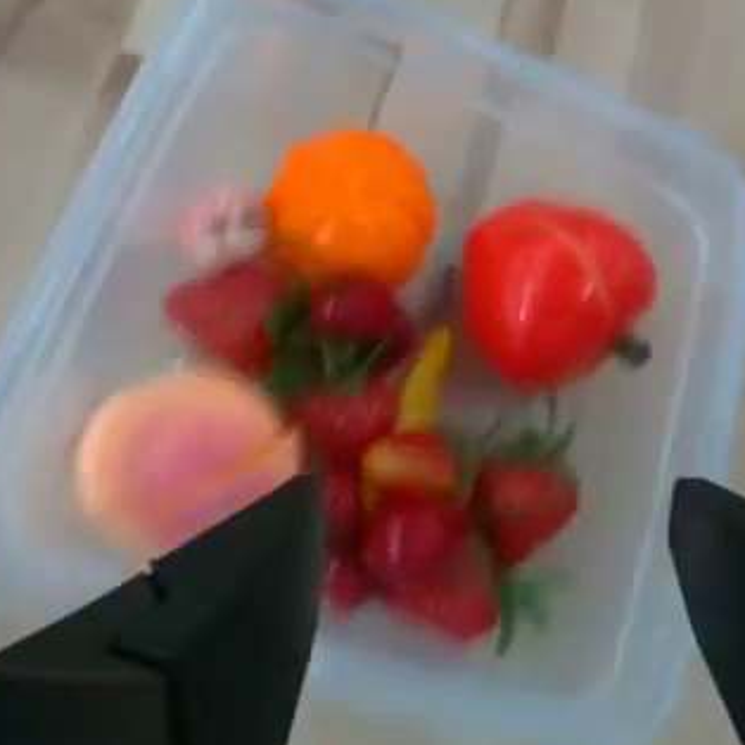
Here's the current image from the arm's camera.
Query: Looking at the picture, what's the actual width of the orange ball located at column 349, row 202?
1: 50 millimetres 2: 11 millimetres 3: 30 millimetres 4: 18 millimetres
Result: 1
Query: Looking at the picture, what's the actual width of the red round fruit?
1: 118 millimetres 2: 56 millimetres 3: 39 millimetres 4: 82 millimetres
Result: 2
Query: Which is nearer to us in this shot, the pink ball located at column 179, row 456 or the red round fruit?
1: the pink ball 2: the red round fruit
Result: 1
